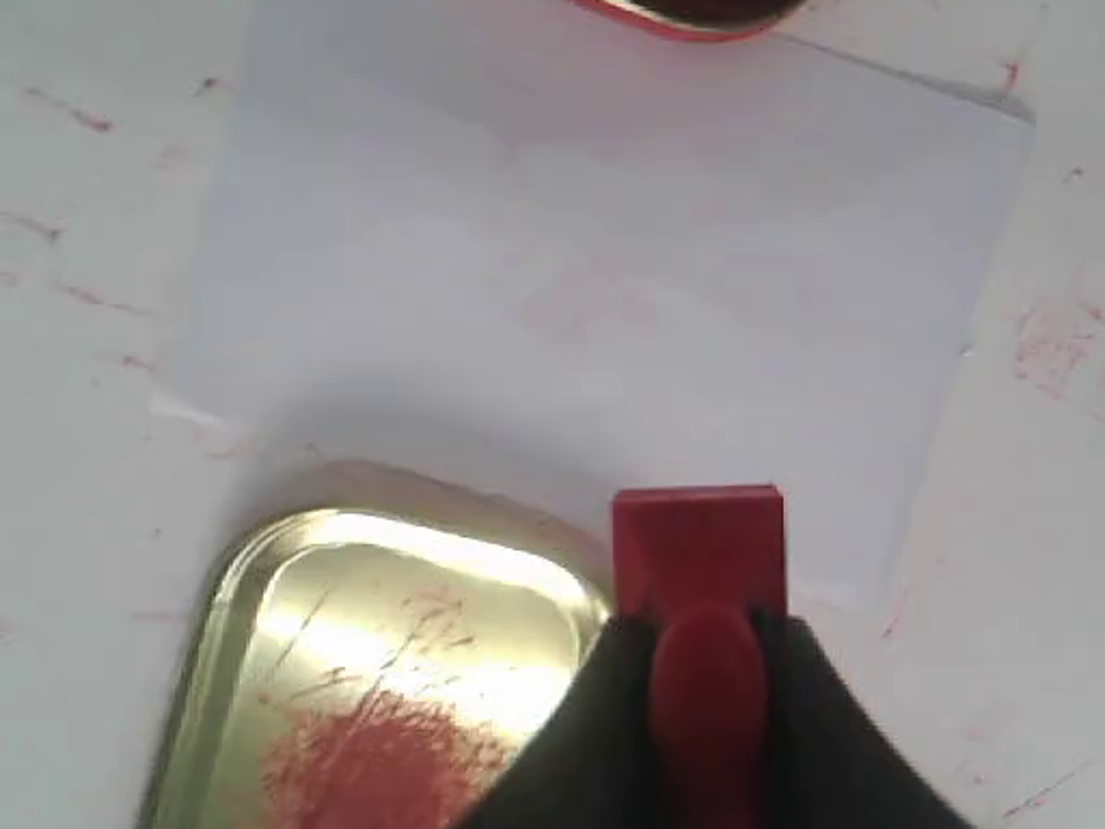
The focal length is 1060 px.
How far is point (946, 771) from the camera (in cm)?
24.0
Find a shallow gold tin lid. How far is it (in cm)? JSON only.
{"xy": [380, 655], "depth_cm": 21.9}
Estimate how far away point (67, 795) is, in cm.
21.8
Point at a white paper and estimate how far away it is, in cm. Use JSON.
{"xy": [540, 253], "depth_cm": 20.8}
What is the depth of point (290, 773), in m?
0.22
